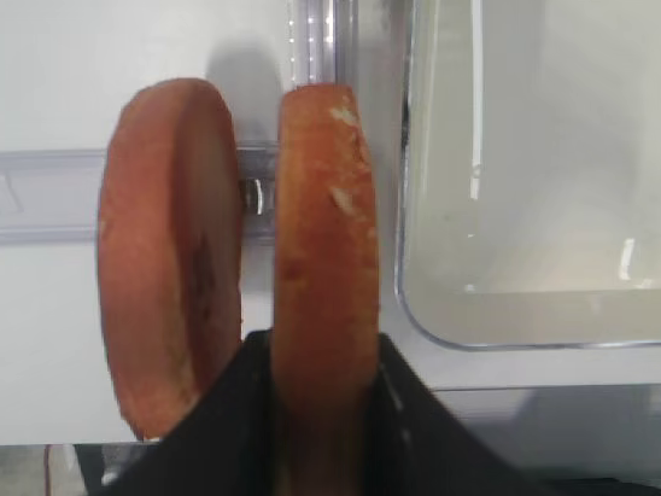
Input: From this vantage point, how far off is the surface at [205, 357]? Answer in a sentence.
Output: The depth of the surface at [205, 357] is 13.6 centimetres.
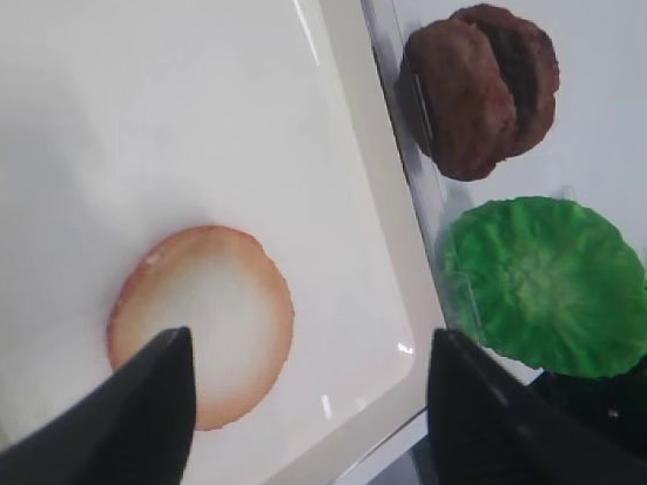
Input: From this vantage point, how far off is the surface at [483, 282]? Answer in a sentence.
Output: The depth of the surface at [483, 282] is 38.8 centimetres.
